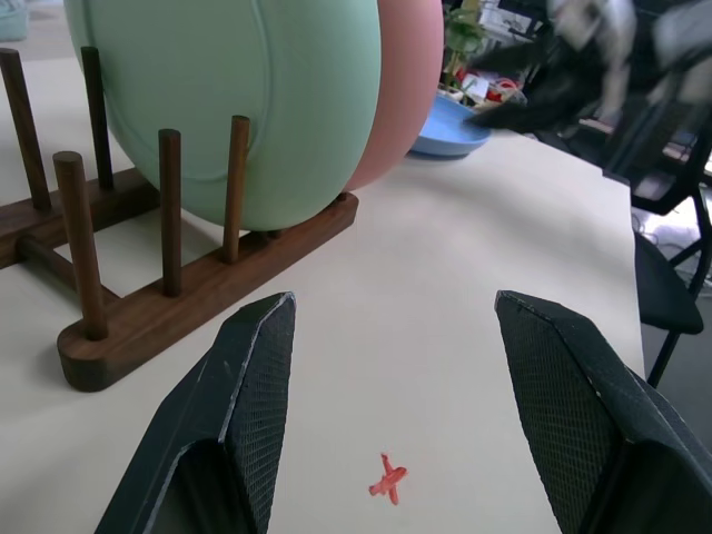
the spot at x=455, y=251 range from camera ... 0.35 meters
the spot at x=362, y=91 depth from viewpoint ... 0.19 meters
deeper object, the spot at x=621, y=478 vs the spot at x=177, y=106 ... the spot at x=177, y=106
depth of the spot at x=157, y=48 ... 0.21 meters
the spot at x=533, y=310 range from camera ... 0.09 meters
